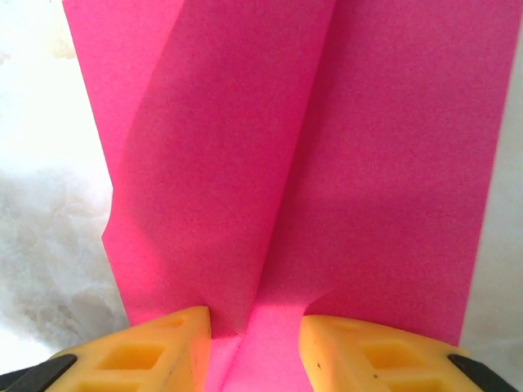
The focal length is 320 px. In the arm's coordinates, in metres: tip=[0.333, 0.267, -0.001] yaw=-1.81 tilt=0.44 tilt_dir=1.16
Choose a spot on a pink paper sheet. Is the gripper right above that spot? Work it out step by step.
Pink paper sheet: at (207, 90)
Spot straight below the gripper: (263, 320)
Gap right in the image ≈ -0.010 m
Gap up in the image ≈ 0.063 m
Image right, in the arm's axes = (cos(yaw), sin(yaw)) = (cos(-1.81), sin(-1.81)) = (-0.237, -0.972)
Image up, in the arm's axes = (-sin(yaw), cos(yaw)) = (0.972, -0.237)
Move = gap right · image right + gap up · image up = -0.010 · (-0.237, -0.972) + 0.063 · (0.972, -0.237) = (0.064, -0.005) m
New position = tip + move = (0.333, 0.267) + (0.064, -0.005) = (0.397, 0.262) m
Length of the move = √(0.064² + (-0.005)²) = 0.064 m
Lined up (within 0.02 m)? 0.064 ≥ 0.02, so no
